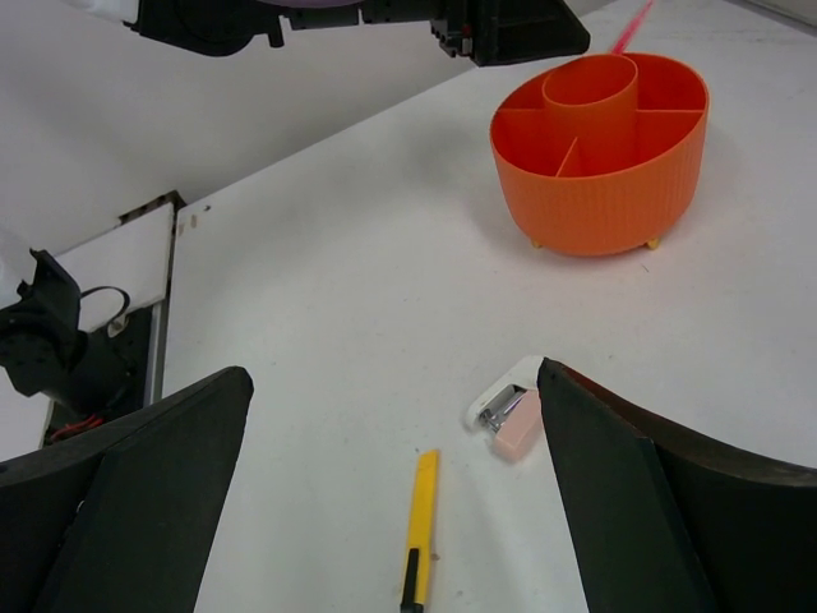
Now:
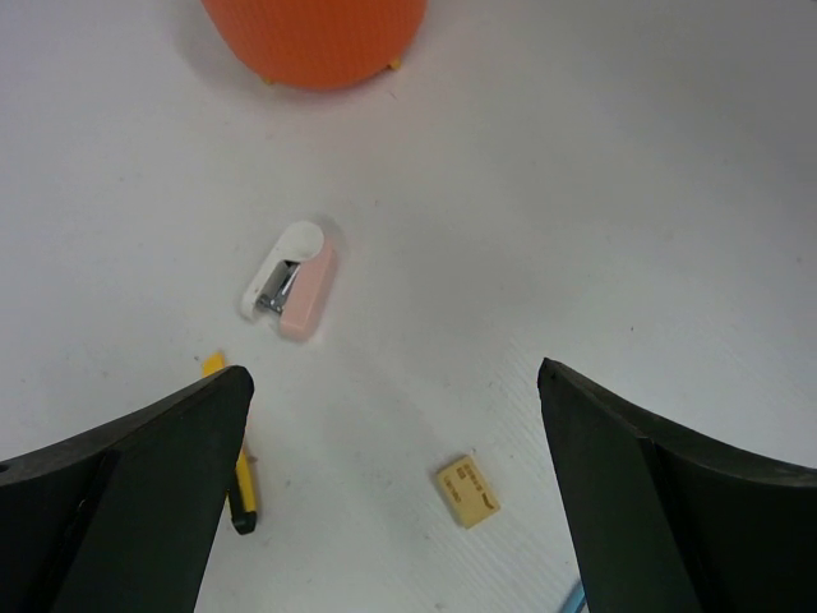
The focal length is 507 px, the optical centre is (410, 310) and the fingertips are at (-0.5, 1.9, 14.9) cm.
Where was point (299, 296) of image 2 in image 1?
[518, 419]
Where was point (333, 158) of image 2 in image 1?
[579, 313]
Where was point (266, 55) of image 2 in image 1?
[539, 222]
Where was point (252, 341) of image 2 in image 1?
[466, 449]
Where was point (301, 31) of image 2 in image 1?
[572, 206]
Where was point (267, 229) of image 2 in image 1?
[506, 358]
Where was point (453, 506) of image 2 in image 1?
out of view
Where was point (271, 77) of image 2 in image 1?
[539, 241]
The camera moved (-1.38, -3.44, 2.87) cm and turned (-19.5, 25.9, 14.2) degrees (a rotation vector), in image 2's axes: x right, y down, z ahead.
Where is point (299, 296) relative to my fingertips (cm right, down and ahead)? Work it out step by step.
Same point in image 1: (518, 419)
Lens distortion: small
Corrected for the turn = (518, 419) rotated by (19.5, -25.9, -14.2) degrees = (287, 243)
Disparity in y = 243 − 296 = -53 px
Pixels from centre = 243 − 310 = -67 px
Depth = (focal length × move down − pixels from centre × move ahead) ÷ disparity = (507 × (-3.44) − (-67) × 2.87) ÷ (-53) = (-1744.08 − (-192.29)) ÷ (-53) = -1551.79 ÷ (-53) = 29.3 cm
Right of the camera = (x − centre x) × depth ÷ focal length = (299 − 410) × 29.3 ÷ 507 = -6.4 cm
Down from the camera = (y − centre y) × depth ÷ focal length = (296 − 310) × 29.3 ÷ 507 = -0.8 cm
Offset = (right, down, depth) − fingertips = (-6.4, -0.8, 29.3) − (-0.5, 1.9, 14.9) = (-5.9, -2.7, 14.4) cm
Would closing now pinch that exact spot? no
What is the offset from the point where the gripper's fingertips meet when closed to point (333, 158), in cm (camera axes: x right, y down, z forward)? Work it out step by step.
Same point in image 1: (579, 313)
Lens distortion: small
Corrected for the turn = (579, 313) rotated by (19.5, -25.9, -14.2) degrees = (320, 122)
Disparity in y = 122 − 158 = -36 px
Pixels from centre = 122 − 310 = -188 px
Depth = (focal length × move down − pixels from centre × move ahead) ÷ disparity = (507 × (-3.44) − (-188) × 2.87) ÷ (-36) = (-1744.08 − (-539.56)) ÷ (-36) = -1204.52 ÷ (-36) = 33.5 cm
Right of the camera = (x − centre x) × depth ÷ focal length = (333 − 410) × 33.5 ÷ 507 = -5.1 cm
Down from the camera = (y − centre y) × depth ÷ focal length = (158 − 310) × 33.5 ÷ 507 = -10.0 cm
Offset = (right, down, depth) − fingertips = (-5.1, -10.0, 33.5) − (-0.5, 1.9, 14.9) = (-4.6, -11.9, 18.6) cm
Would closing now pinch that exact spot? no
